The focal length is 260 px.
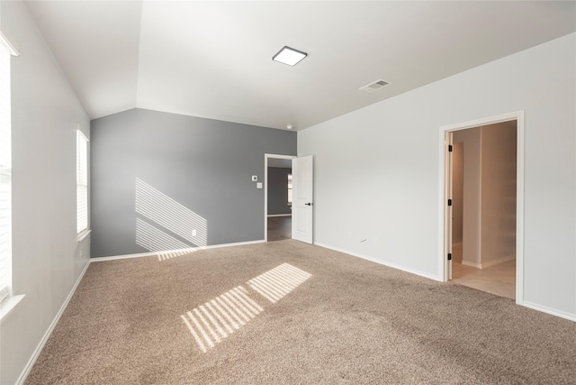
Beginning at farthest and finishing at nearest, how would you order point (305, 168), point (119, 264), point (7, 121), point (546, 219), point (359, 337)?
1. point (305, 168)
2. point (119, 264)
3. point (546, 219)
4. point (359, 337)
5. point (7, 121)

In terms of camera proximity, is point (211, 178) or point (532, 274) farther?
point (211, 178)

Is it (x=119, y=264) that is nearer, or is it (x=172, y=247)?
(x=119, y=264)

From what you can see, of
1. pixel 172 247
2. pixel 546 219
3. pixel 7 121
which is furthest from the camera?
pixel 172 247

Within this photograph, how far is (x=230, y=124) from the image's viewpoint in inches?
225

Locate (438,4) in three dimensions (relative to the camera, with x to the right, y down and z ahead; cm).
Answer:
(122, -152, 209)

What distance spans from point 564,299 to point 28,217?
4685 millimetres

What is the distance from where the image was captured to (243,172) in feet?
19.2

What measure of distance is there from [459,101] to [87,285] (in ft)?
17.6

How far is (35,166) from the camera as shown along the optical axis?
78.2 inches

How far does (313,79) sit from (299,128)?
278 centimetres

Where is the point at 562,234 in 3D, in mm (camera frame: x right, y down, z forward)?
(2704, 416, 2527)

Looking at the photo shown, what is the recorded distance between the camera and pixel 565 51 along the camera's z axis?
2.50 meters

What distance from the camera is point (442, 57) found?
2912 mm

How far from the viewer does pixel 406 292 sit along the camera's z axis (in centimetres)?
311

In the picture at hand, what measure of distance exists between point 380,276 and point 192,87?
3886mm

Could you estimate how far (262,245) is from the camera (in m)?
5.72

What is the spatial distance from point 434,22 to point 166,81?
327 centimetres

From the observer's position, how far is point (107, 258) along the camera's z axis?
4.56m

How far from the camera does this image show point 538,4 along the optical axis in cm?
208

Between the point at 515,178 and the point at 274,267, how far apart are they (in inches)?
187

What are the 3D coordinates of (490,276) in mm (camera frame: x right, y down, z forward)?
(2989, 1238, 3803)

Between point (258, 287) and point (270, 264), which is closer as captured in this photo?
point (258, 287)
